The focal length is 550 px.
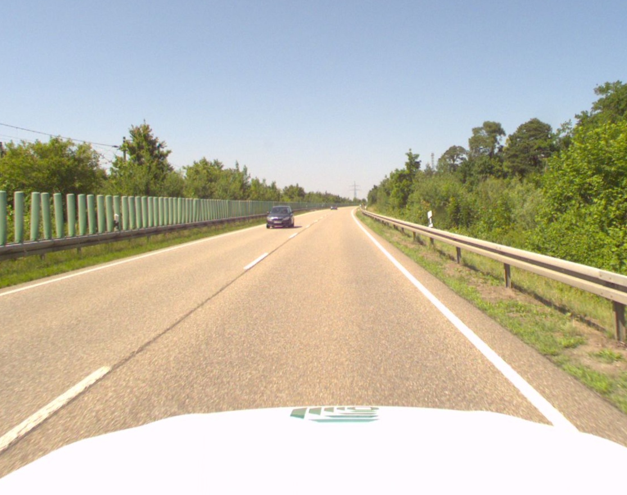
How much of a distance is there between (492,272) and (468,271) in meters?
0.87

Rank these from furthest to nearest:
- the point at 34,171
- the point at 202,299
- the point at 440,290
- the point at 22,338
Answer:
the point at 34,171, the point at 440,290, the point at 202,299, the point at 22,338

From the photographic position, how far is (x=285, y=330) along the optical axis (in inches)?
269

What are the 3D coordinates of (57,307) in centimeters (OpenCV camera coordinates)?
(-397, 88, 868)

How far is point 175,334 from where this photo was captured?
6.65 meters

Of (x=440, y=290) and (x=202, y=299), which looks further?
(x=440, y=290)

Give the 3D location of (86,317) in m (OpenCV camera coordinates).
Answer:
(-3.12, 0.93, 7.73)

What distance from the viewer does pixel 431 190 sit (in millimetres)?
36859

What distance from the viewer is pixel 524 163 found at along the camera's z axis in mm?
76940

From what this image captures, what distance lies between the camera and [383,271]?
12.4 m

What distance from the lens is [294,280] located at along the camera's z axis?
36.4 feet

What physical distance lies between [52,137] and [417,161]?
35749mm

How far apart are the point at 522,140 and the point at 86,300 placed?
257 ft

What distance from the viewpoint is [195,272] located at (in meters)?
12.8

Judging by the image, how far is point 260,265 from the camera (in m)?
14.0

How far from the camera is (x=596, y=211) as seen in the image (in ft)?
40.4

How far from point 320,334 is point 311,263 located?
7.57 m

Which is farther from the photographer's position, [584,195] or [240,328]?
[584,195]

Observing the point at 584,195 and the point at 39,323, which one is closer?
the point at 39,323

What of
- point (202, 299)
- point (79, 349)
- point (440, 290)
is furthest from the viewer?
point (440, 290)

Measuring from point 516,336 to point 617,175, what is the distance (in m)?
8.21

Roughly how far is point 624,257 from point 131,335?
30.2 feet

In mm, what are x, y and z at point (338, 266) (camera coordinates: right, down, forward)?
(635, 419, 13729)
